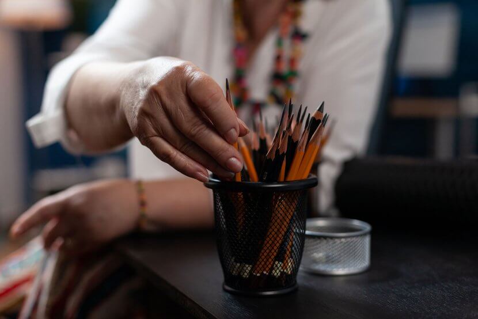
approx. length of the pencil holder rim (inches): 3.7
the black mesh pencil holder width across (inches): 3.8
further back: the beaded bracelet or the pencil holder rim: beaded bracelet
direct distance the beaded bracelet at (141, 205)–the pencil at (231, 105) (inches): 12.4
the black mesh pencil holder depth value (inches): 27.0
